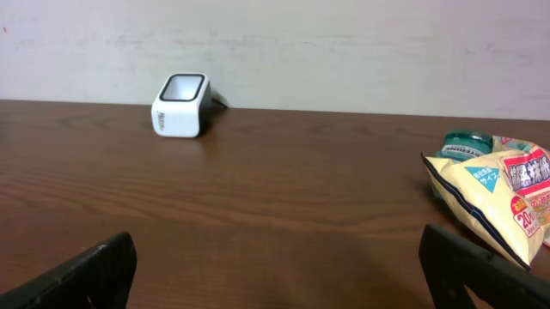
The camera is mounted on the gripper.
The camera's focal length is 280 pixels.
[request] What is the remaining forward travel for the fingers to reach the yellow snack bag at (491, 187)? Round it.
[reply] Approximately 6 in
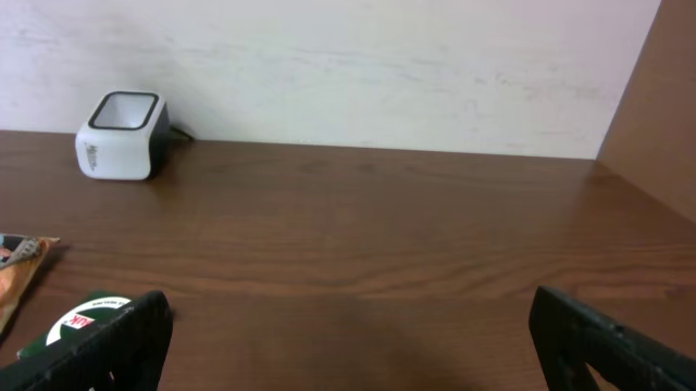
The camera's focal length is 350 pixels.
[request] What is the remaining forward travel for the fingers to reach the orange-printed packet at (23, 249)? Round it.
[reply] Approximately 7 in
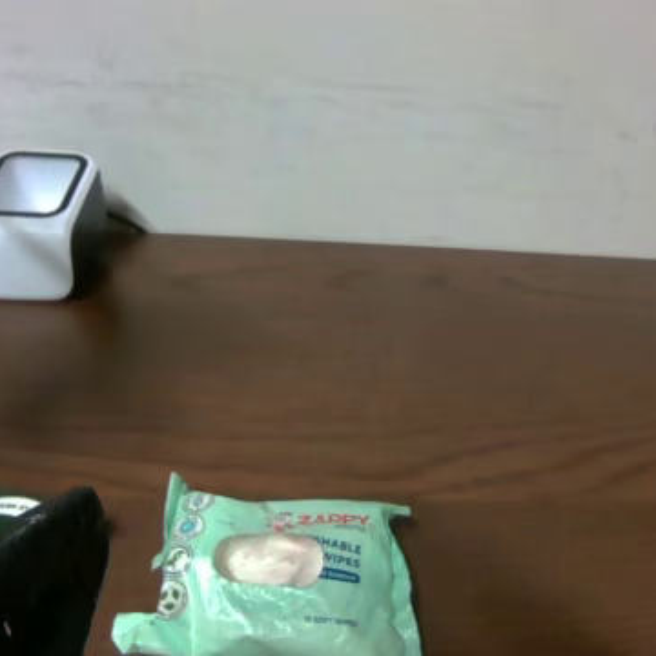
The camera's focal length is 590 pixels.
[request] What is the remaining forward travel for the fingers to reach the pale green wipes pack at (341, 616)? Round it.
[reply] Approximately 3 in
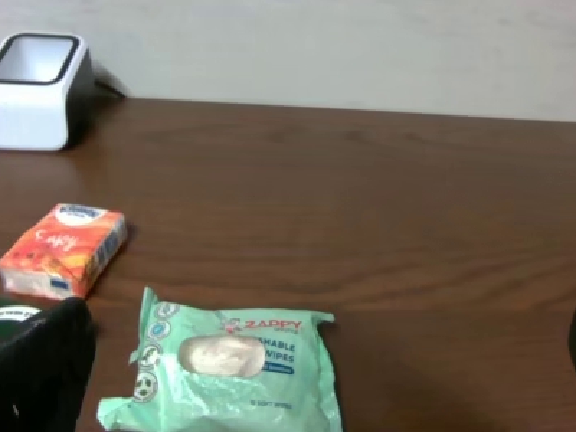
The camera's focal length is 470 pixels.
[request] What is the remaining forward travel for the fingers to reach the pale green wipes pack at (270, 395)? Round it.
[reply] Approximately 4 in
